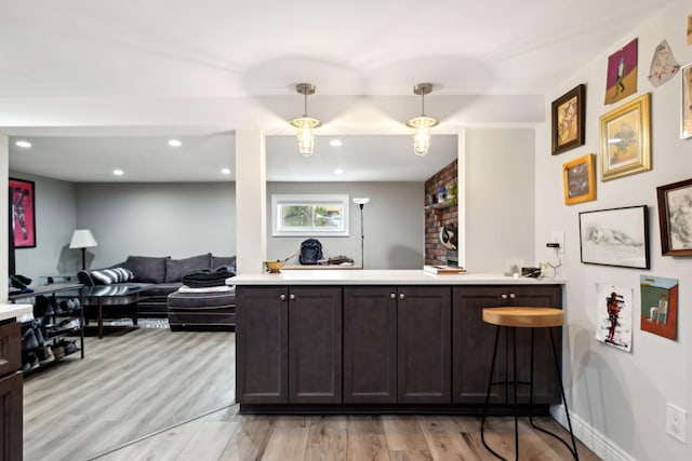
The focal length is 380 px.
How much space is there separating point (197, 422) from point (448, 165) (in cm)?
435

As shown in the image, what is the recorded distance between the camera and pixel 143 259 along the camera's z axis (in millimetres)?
6305

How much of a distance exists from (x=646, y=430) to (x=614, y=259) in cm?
79

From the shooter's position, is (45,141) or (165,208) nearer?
(45,141)

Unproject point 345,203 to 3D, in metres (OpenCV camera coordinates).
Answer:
(-0.01, -0.49, 6.86)

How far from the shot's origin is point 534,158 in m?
2.71

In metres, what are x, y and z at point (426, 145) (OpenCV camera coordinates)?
(0.54, -0.57, 2.50)

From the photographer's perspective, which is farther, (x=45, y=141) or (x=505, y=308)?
(x=45, y=141)

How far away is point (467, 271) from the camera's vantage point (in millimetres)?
2740

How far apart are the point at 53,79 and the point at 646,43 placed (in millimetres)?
3303

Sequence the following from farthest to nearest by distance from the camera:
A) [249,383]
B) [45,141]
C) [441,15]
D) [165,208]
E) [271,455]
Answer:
[165,208] → [45,141] → [249,383] → [271,455] → [441,15]

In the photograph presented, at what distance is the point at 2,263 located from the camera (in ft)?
9.79

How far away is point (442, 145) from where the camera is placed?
4191mm

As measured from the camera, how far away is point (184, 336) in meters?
4.56

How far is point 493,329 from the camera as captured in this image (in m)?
2.37

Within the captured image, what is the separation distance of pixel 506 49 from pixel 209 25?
153cm

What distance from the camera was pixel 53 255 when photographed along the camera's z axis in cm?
614

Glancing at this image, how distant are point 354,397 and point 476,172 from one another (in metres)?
1.79

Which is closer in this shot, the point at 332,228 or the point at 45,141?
the point at 45,141

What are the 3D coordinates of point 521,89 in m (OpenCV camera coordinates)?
(1.18, -0.95, 2.52)

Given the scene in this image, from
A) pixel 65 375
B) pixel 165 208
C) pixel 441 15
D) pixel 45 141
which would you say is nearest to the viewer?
pixel 441 15

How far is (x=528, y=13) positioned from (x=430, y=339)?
1829 mm

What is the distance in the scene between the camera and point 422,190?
271 inches
